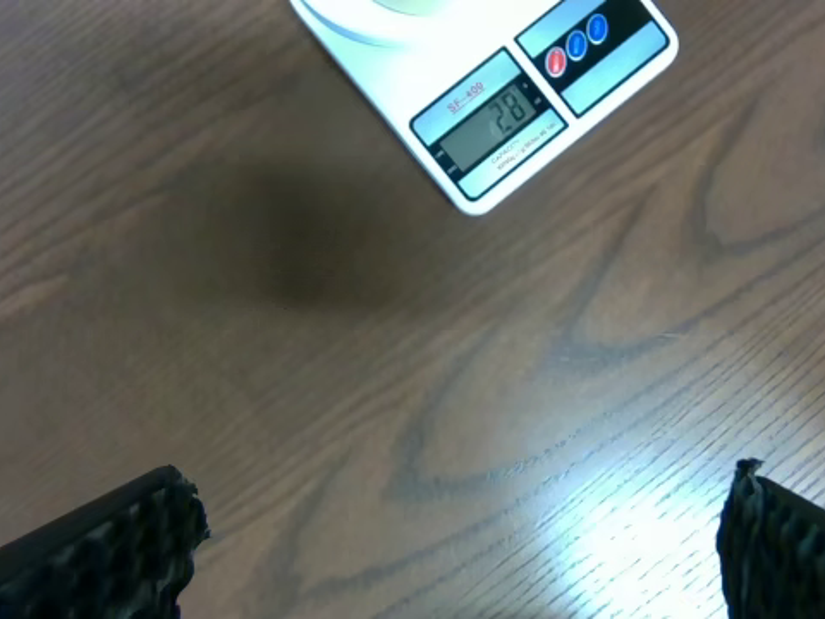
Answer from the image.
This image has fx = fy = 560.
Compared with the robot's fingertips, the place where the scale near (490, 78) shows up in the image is higher.
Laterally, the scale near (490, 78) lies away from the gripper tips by 1.5cm to the right.
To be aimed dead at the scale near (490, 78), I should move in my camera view up.
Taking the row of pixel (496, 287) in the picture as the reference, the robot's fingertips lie below it.
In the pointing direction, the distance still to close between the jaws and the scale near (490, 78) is 25.0cm.
